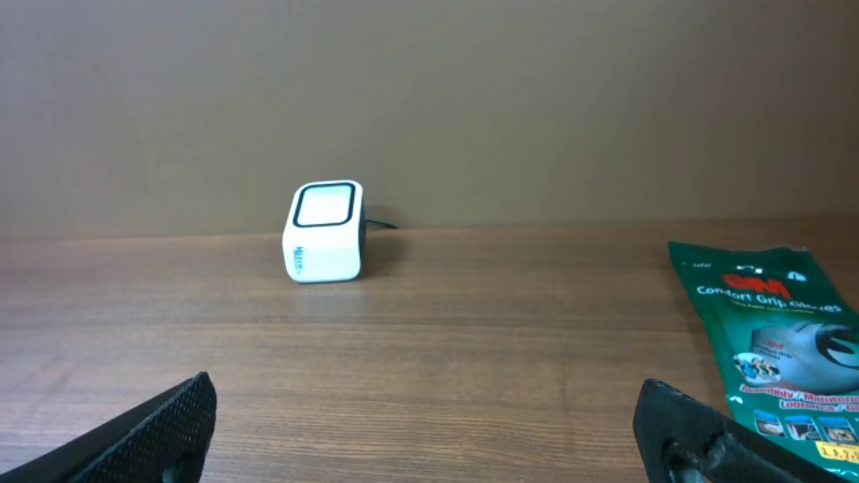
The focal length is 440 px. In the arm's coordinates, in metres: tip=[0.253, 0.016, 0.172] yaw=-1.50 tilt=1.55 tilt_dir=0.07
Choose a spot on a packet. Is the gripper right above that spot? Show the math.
Packet: pixel (780, 319)
Spot straight below the gripper: below the image
Gap right in the image: about 0.305 m
Gap up in the image: about 0.250 m
Image right, in the arm's axes = (cos(yaw), sin(yaw)) = (cos(-1.50), sin(-1.50)) = (0.071, -0.997)
Image up, in the arm's axes = (-sin(yaw), cos(yaw)) = (0.997, 0.071)
Move = gap right * image right + gap up * image up = 0.305 * (0.071, -0.997) + 0.250 * (0.997, 0.071) = (0.271, -0.286) m
Goal = tip + move = (0.253, 0.016) + (0.271, -0.286) = (0.524, -0.270) m
Distance to move = sqrt(0.271^2 + (-0.286)^2) = 0.394 m
Lined up (within 0.02 m)? 0.394 >= 0.02, so no
